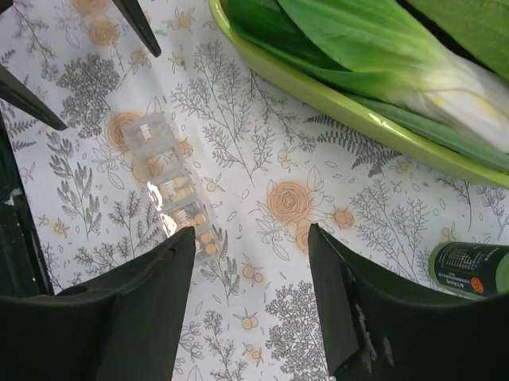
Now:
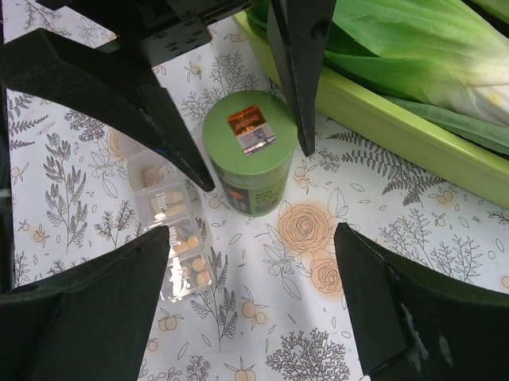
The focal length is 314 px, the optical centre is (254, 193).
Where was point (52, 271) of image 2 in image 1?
[78, 257]
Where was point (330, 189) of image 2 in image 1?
[308, 167]
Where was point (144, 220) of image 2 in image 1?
[152, 206]
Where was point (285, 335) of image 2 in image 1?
[278, 288]
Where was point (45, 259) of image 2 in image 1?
[70, 247]
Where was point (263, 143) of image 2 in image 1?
moved
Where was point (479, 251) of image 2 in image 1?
[427, 210]
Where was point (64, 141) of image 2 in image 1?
[64, 139]
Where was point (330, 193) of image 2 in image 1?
[308, 171]
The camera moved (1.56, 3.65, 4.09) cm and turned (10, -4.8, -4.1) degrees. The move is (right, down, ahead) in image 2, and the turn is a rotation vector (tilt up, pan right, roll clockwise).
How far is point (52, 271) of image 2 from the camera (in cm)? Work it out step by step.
Same point in image 1: (78, 257)
Lens distortion: small
Corrected for the turn = (78, 257) rotated by (-10, 4.8, 4.1) degrees = (98, 300)
Disparity in x = 98 − 52 = 46 px
Pixels from centre = 98 − 254 = -156 px
Depth = (focal length × move right − pixels from centre × move ahead) / disparity = (314 × 1.56 − (-156) × 4.09) / 46 = (489.84 − (-638.04)) / 46 = 1127.88 / 46 = 24.5 cm
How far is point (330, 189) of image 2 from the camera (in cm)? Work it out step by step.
Same point in image 1: (308, 167)
Lens distortion: small
Corrected for the turn = (308, 167) rotated by (-10, 4.8, 4.1) degrees = (336, 227)
Disparity in y = 227 − 189 = 38 px
Pixels from centre = 227 − 193 = 34 px
Depth = (focal length × move down − pixels from centre × move ahead) / disparity = (314 × 3.65 − 34 × 4.09) / 38 = (1146.1 − 139.06) / 38 = 1007.04 / 38 = 26.5 cm
